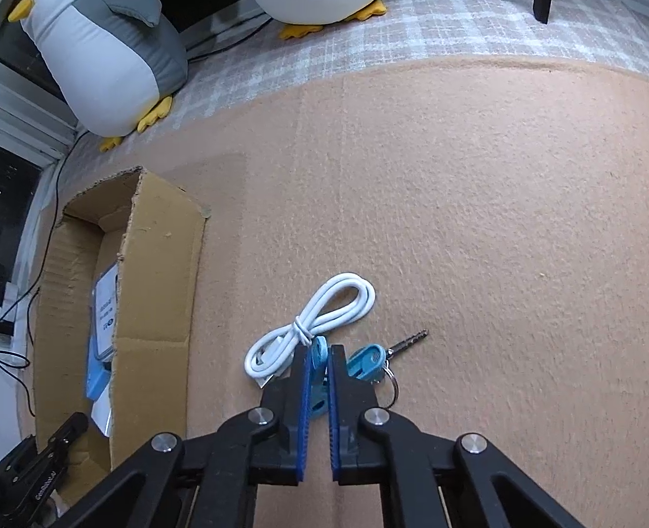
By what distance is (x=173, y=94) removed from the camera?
0.309 meters

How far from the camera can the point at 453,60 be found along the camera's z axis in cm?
17.3

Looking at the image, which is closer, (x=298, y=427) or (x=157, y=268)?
(x=298, y=427)

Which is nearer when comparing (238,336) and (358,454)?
(358,454)

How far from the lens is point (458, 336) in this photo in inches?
5.28

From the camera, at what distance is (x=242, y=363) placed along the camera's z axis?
0.174 m

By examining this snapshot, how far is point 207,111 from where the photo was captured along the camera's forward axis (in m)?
0.263

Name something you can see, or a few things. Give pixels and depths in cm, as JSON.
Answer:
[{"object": "teal plastic clothespin", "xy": [319, 353], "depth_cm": 12.0}]

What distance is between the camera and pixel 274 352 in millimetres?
149

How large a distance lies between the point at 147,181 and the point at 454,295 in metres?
0.180

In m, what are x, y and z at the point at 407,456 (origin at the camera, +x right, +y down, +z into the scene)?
(0.019, 0.044, 0.061)

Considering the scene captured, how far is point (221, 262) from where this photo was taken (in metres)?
0.199

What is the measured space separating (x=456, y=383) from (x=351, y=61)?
233 millimetres

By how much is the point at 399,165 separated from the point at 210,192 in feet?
0.458

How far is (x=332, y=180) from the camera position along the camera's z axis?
18.2 centimetres

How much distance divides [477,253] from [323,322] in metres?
0.084

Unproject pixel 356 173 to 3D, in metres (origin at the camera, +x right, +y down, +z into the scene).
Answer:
(0.019, -0.053, 0.178)
